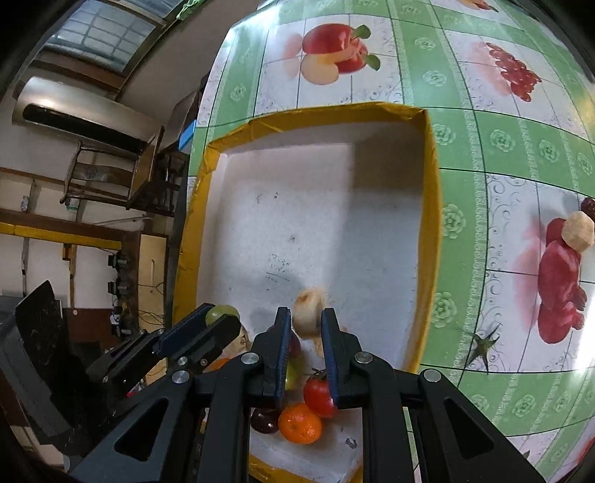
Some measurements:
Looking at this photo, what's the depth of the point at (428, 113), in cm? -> 9.5cm
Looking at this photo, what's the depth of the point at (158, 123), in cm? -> 125.8cm
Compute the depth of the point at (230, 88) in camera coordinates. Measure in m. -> 0.200m
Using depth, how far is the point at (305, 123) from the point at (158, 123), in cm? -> 181.0cm
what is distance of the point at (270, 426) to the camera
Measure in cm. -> 15.3cm
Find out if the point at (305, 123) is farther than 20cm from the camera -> no
